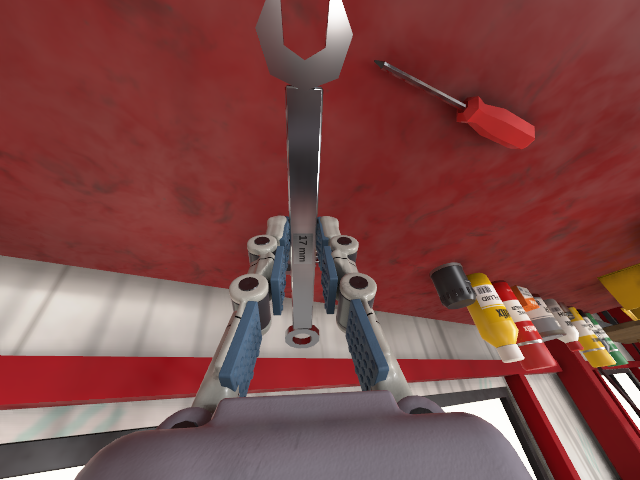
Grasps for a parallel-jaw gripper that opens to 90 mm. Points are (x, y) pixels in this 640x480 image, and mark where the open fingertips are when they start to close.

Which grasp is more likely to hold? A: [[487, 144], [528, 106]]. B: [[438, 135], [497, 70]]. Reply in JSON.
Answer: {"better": "B", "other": "off_balance"}

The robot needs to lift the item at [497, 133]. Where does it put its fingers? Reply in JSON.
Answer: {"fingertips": [[442, 124], [479, 77]]}

